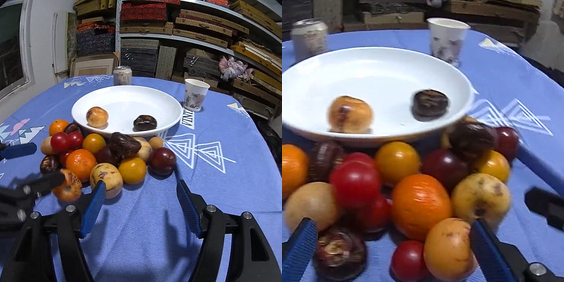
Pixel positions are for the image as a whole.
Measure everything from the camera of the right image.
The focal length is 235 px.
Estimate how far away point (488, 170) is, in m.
0.18
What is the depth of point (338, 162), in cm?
19.0
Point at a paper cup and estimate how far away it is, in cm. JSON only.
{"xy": [447, 37], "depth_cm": 35.5}
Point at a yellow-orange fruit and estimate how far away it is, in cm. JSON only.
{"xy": [350, 114], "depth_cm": 20.6}
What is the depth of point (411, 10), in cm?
116.9
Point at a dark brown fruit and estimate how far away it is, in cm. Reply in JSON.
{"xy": [430, 104], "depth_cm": 25.1}
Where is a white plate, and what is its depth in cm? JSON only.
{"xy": [304, 92], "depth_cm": 29.8}
